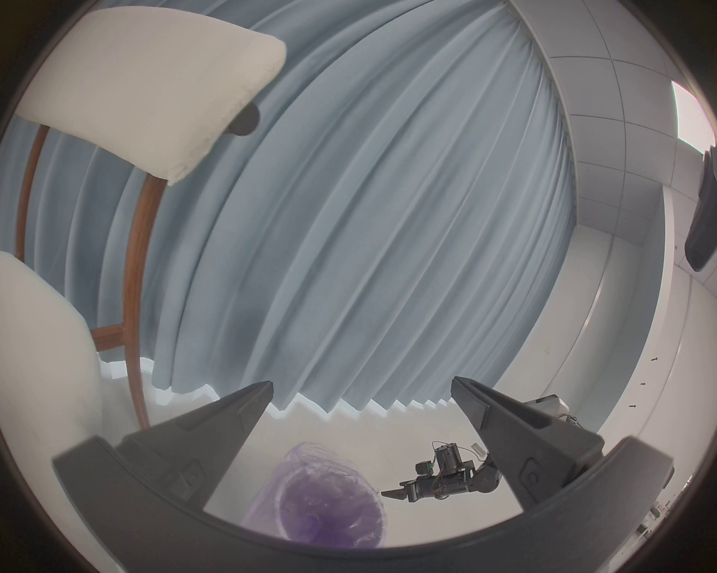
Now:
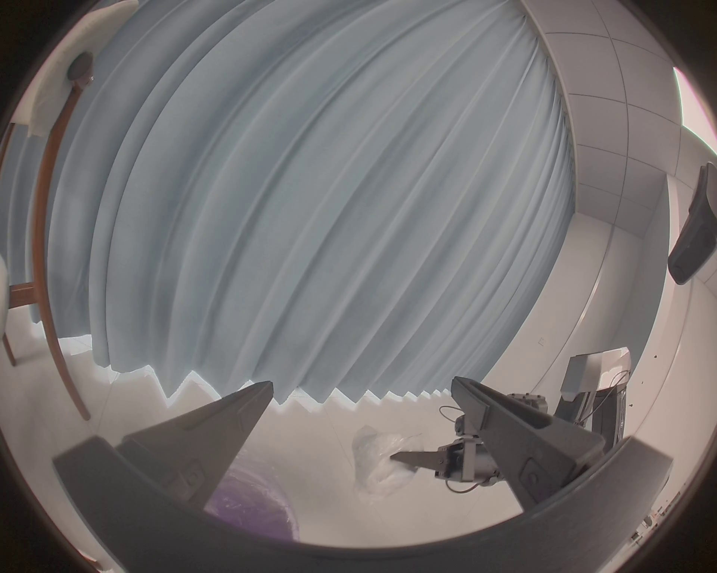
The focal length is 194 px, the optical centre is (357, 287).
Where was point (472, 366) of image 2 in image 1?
[483, 375]
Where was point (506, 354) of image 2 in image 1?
[515, 362]
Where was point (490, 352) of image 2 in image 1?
[501, 360]
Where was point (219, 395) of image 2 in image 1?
hidden
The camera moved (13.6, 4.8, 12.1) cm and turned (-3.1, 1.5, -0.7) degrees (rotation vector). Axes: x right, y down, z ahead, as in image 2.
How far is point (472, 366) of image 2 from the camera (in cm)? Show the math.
Same point in image 1: (483, 375)
Lens distortion: too large to triangulate
Depth ≈ 144.7 cm
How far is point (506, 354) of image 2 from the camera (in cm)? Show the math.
Same point in image 1: (515, 362)
Lens distortion: too large to triangulate
Depth ≈ 175.9 cm
